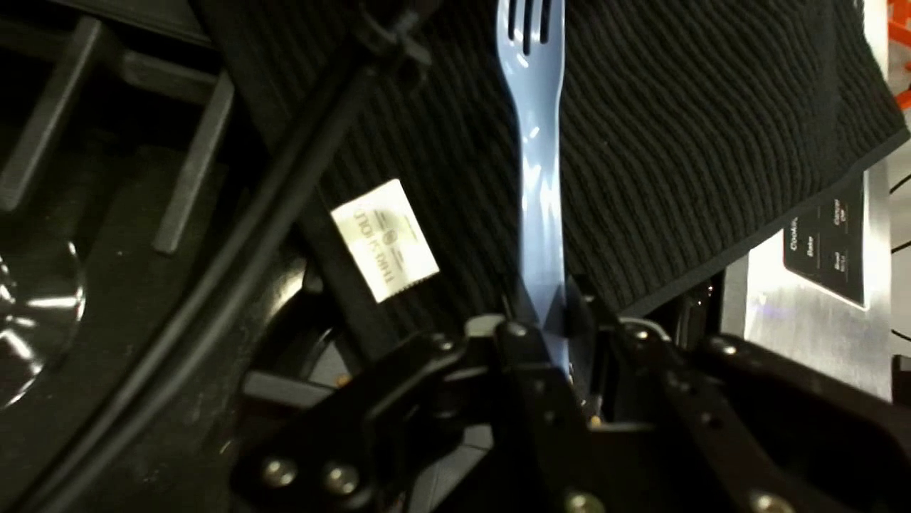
Can the hand, opened 1 cm, get around the white tag at column 374, row 219? Reply YES or NO. Answer: NO
Quick one: depth of the white tag at column 374, row 219? Answer: 20.2 cm
Actual length of the white tag at column 374, row 219, please. Answer: 3.9 cm
